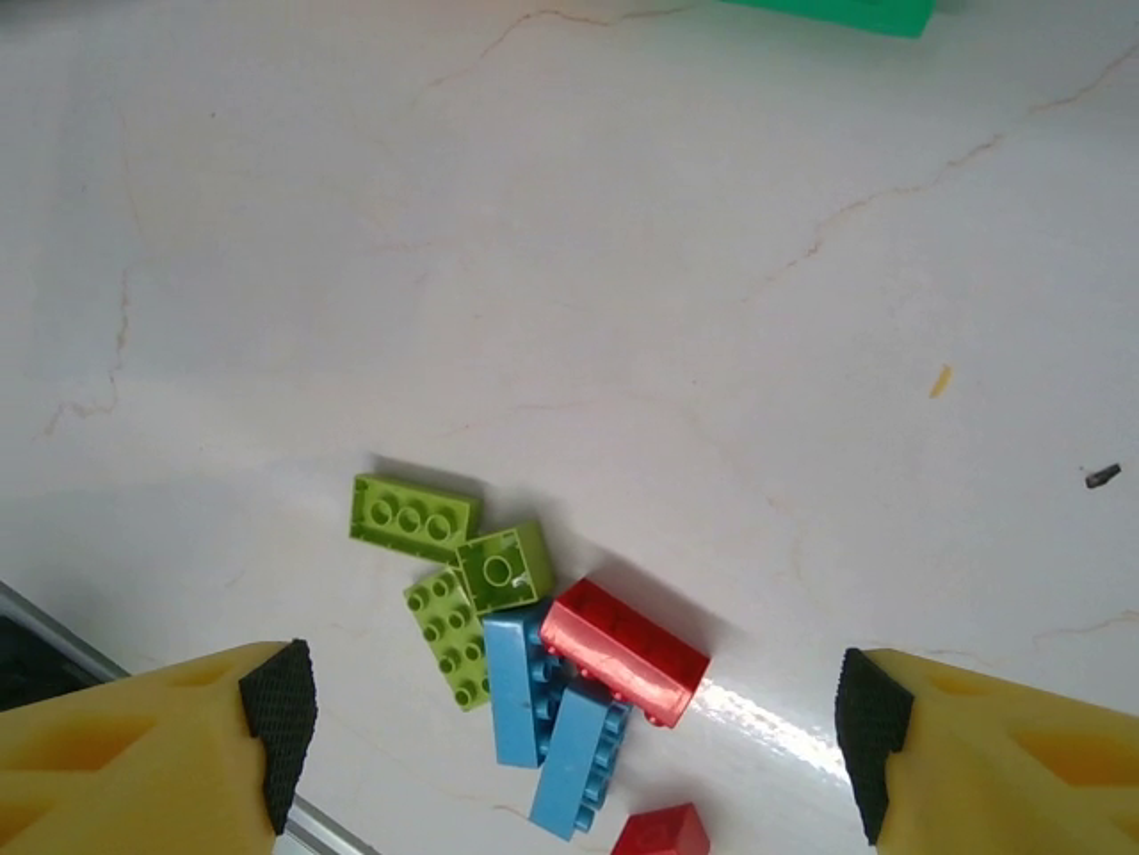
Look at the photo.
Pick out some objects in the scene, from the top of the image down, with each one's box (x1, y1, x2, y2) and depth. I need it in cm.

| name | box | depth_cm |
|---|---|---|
| green toy brick | [349, 476, 481, 565] | 32.7 |
| green toy brick | [457, 522, 553, 615] | 29.5 |
| green toy brick | [404, 568, 489, 711] | 32.3 |
| red toy brick | [541, 579, 710, 727] | 26.6 |
| blue toy brick | [482, 598, 568, 768] | 28.4 |
| blue toy brick | [530, 677, 630, 841] | 27.6 |

